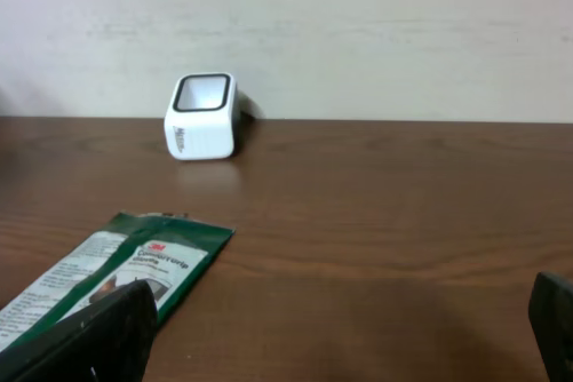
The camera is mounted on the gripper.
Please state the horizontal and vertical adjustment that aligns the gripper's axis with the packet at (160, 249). 6.2 in left / 5.0 in down
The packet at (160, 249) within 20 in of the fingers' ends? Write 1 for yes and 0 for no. 1
